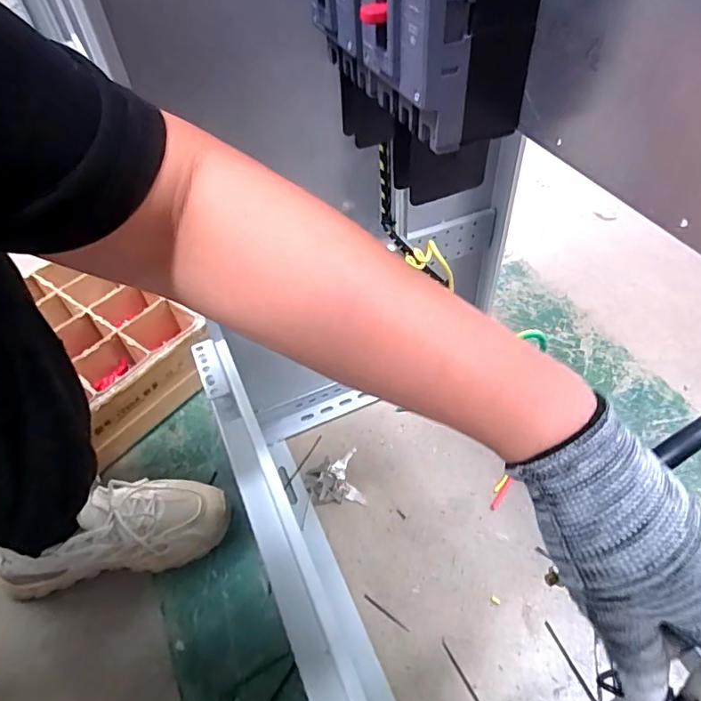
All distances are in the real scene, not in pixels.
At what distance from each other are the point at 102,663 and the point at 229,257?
525 mm

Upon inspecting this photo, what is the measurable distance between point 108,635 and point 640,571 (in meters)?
0.581

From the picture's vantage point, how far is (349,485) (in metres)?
0.674

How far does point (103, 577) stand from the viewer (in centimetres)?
62.3

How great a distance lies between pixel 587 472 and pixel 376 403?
0.558 m

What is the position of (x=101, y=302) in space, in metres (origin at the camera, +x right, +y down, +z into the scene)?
(-0.362, -0.071, 0.780)

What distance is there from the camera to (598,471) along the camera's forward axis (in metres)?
0.190

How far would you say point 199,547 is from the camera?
610 mm

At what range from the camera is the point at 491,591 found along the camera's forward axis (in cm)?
57.5

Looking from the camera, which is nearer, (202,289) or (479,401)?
(479,401)

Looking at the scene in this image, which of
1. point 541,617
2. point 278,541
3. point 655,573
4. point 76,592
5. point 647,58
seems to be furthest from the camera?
point 76,592

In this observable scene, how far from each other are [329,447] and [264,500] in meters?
0.253

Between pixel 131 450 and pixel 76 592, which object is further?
pixel 131 450

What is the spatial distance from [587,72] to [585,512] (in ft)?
0.657

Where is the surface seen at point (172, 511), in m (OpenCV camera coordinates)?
(-0.204, 0.187, 0.617)

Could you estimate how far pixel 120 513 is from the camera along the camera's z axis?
0.575 m

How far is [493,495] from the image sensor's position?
64.2 cm

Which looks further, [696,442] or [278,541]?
[278,541]

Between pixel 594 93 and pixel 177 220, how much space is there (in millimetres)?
210

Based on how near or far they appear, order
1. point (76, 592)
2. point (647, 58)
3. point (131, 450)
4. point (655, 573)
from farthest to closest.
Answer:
point (131, 450) > point (76, 592) > point (647, 58) > point (655, 573)

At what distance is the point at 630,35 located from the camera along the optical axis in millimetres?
207

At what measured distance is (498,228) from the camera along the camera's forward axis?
656 millimetres

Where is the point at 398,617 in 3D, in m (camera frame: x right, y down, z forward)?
(0.056, 0.294, 0.567)
